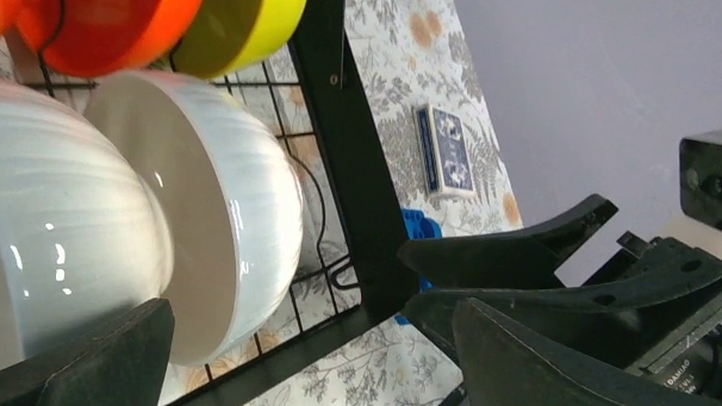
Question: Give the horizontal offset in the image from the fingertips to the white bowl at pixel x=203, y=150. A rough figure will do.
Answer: left by 4 cm

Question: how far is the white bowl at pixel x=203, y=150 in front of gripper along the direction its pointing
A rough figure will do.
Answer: ~5 cm

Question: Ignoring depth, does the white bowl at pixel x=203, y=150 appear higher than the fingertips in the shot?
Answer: yes

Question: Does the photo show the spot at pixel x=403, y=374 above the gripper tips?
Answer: no

